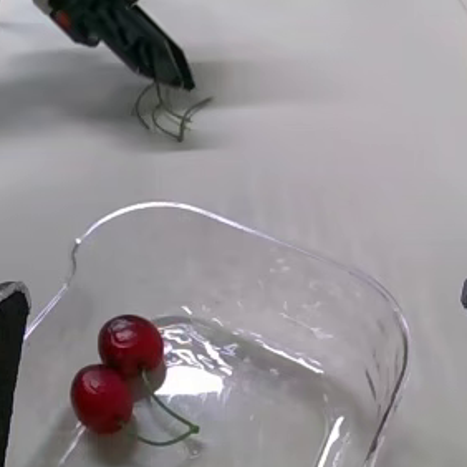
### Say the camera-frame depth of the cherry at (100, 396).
I'd say 28.9 centimetres.

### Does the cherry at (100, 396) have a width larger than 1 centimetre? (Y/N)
Y

